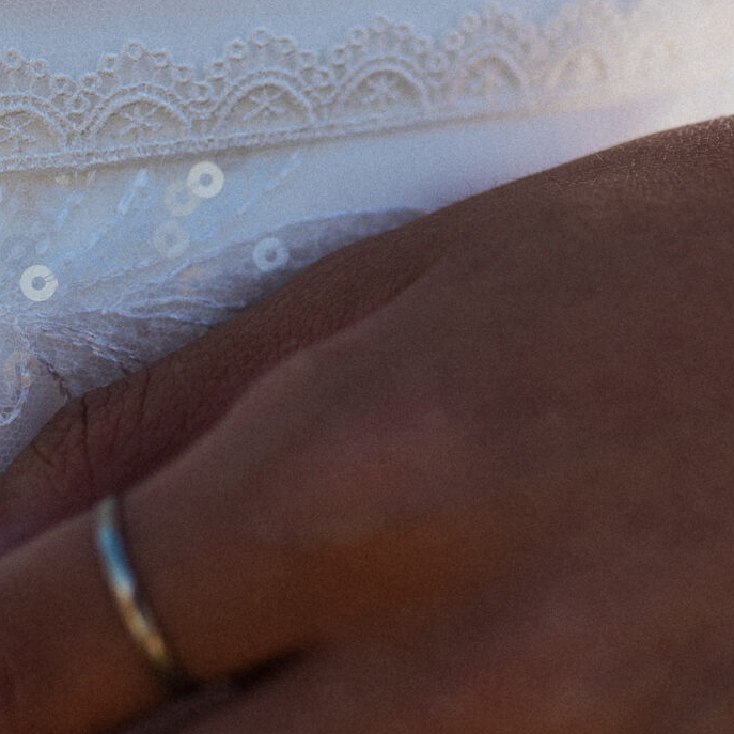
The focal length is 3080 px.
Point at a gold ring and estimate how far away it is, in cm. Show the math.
Pixel: (134, 600)
Opposite edges: (96, 504), (175, 699)
Apparent span = sqrt((175 - 96)**2 + (699 - 504)**2) = 210 px
Actual span ~ 1.8 cm
Distance from the camera = focal length * actual span / apparent span = 3080 * 1.8 / 210 = 26.4 cm
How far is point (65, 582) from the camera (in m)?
0.269
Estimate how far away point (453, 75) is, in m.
0.311
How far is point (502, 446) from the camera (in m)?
0.266
